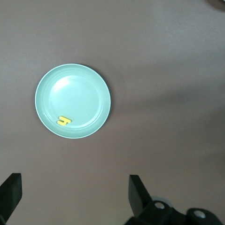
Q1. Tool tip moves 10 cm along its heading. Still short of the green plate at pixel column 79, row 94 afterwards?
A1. Yes.

